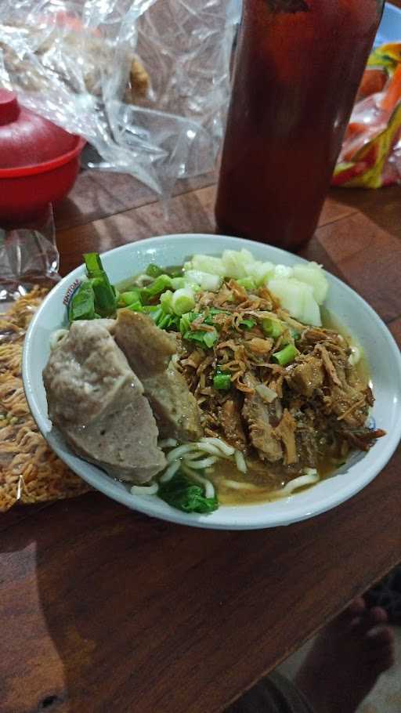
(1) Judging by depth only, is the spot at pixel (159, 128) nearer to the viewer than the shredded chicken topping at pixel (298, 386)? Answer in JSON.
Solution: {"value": false}
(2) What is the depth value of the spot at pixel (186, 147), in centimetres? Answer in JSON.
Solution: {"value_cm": 51.8}
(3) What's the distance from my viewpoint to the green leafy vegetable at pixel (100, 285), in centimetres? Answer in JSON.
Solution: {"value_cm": 38.8}
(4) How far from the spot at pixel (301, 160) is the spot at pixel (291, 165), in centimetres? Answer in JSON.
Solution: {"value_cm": 0.6}
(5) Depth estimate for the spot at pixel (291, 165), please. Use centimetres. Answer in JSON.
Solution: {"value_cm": 43.7}
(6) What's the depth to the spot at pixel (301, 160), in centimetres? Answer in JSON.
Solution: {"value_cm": 43.4}
